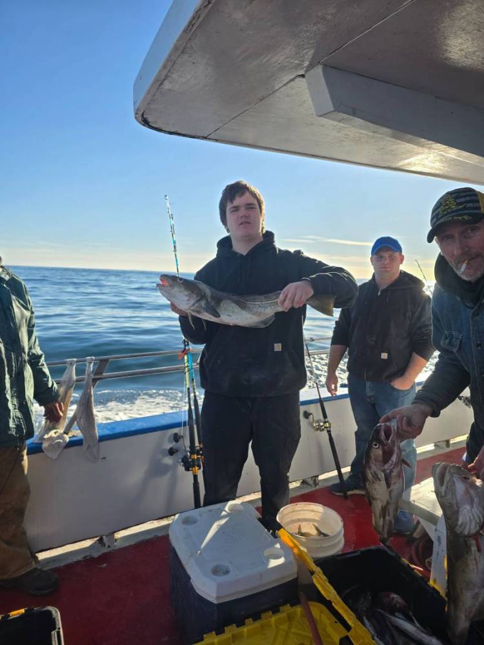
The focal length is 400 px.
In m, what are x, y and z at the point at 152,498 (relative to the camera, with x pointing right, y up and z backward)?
(-0.68, -1.34, -3.09)

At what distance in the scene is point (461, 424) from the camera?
4668mm

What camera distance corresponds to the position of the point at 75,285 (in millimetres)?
27219

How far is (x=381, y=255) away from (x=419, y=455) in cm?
245

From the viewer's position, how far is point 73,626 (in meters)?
2.25

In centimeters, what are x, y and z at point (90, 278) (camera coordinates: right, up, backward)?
(-1332, 384, -3556)

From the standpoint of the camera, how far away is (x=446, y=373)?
228cm

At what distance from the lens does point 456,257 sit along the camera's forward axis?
6.39ft

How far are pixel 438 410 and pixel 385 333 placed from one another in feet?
4.06

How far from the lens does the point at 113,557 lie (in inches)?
112

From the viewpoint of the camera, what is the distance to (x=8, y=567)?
245 centimetres

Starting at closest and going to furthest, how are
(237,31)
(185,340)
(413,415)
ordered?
(237,31) < (413,415) < (185,340)

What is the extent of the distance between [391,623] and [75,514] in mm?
2202

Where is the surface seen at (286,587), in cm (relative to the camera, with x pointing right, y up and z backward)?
(18, -109, -165)

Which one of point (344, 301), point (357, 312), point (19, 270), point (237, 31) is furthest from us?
point (19, 270)

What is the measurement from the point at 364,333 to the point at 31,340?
8.48 ft

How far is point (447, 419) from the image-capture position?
179 inches

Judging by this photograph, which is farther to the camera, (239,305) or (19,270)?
(19,270)

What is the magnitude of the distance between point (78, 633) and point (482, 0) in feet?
10.7

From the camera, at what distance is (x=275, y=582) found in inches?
63.9

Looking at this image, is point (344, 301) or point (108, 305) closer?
point (344, 301)

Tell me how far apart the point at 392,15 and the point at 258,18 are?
43 cm
